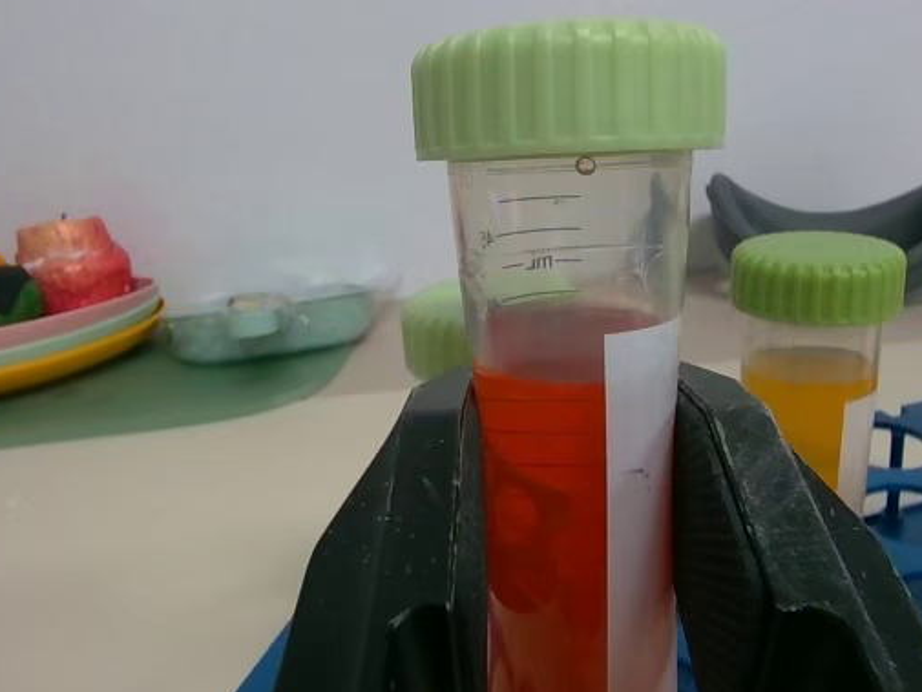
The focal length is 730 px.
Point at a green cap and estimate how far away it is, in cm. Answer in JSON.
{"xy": [565, 84], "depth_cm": 6.9}
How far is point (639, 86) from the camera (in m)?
0.070
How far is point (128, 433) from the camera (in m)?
0.401
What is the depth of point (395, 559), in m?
0.061
